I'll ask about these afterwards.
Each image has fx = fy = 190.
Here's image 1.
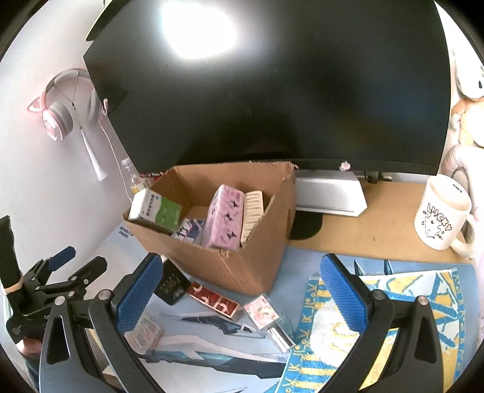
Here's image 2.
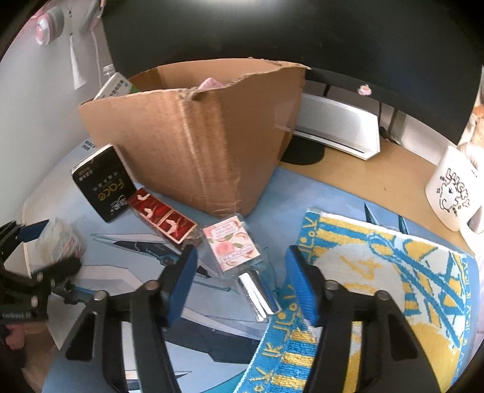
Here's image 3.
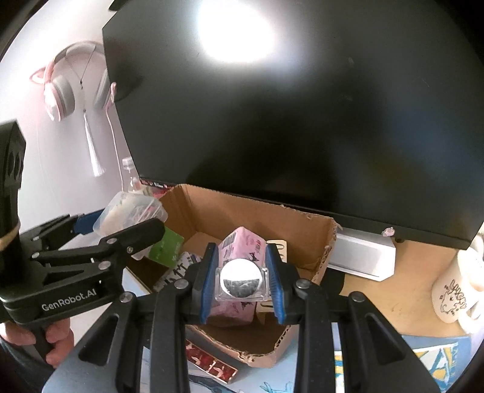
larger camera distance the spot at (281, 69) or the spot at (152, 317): the spot at (281, 69)
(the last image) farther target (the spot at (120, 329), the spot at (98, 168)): the spot at (98, 168)
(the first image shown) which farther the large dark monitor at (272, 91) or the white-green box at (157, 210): the white-green box
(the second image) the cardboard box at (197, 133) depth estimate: 8.6 centimetres
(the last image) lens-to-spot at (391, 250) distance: 17.9 centimetres
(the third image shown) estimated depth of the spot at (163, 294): 6.7 centimetres
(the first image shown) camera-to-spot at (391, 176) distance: 32.4 centimetres
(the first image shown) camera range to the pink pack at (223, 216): 23.9 centimetres
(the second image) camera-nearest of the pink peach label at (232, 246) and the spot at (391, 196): the pink peach label at (232, 246)
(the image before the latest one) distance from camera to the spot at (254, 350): 8.8 centimetres
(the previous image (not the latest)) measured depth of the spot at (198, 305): 10.9 centimetres
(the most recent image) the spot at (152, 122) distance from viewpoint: 24.2 centimetres
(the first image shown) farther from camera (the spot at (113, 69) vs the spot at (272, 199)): the spot at (113, 69)
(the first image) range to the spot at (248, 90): 20.6 centimetres
